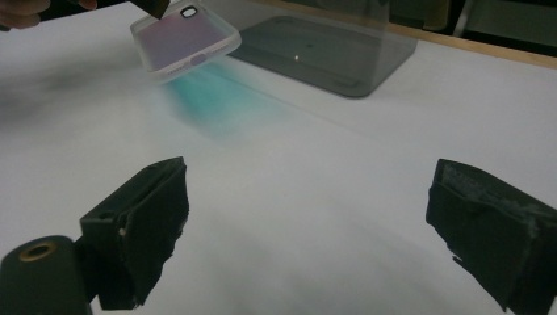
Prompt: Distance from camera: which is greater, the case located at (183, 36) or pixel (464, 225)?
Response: the case located at (183, 36)

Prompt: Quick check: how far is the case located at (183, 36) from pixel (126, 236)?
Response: 0.223 meters

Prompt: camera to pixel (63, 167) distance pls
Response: 0.218 meters

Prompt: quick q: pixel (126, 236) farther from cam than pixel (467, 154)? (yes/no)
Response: no

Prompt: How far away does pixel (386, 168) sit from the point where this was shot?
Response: 0.210 meters

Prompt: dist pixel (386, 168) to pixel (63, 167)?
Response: 0.245 meters

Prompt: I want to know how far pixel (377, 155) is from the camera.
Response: 0.220 meters

